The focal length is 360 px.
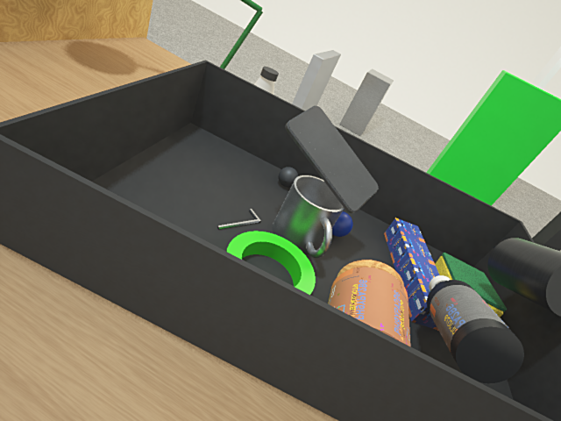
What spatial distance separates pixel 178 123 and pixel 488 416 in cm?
56.9

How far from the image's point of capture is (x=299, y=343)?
0.298 m

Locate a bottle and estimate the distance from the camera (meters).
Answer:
(473, 331), 0.325 meters

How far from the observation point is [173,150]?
57.5 cm

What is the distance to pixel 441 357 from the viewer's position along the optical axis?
1.473 feet

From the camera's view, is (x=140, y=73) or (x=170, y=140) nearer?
(x=170, y=140)

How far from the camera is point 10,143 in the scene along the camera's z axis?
0.905 ft

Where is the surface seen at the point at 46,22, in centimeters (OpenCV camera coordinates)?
(-44.9, -36.0, 68.5)

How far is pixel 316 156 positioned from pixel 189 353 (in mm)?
280

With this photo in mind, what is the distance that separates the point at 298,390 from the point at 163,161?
0.373 m

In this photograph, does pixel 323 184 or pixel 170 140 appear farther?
pixel 170 140

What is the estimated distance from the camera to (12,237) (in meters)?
0.330

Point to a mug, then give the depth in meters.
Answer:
[308,217], 0.462 meters

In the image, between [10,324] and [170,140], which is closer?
[10,324]

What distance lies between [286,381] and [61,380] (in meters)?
0.183

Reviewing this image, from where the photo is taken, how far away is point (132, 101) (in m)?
0.448

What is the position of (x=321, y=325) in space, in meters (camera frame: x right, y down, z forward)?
(0.032, 0.091, 0.281)

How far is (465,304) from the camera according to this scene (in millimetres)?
365

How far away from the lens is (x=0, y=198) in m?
0.308

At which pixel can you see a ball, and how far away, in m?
(287, 176), 0.600 m
